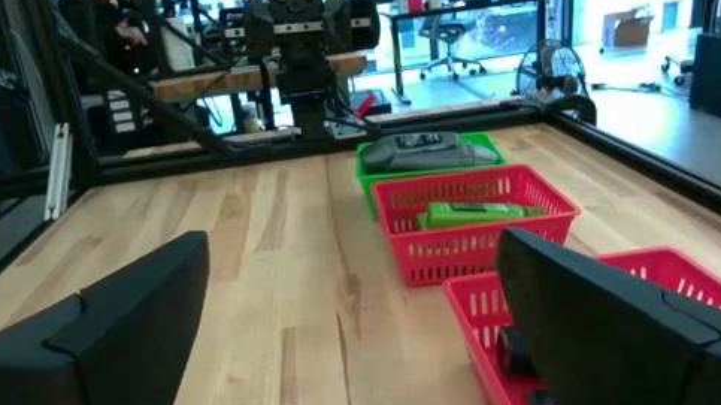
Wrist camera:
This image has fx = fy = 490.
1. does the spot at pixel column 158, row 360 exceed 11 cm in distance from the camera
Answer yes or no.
No
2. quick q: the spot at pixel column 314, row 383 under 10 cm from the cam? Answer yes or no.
No
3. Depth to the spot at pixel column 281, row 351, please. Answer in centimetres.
Looks like 35.8 cm.
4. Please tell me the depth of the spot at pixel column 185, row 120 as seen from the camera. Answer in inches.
I'd estimate 29.0 in.
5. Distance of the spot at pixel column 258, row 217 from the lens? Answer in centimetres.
The depth is 57.4 cm.
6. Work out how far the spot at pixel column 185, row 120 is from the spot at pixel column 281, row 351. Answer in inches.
Roughly 19.6 in.
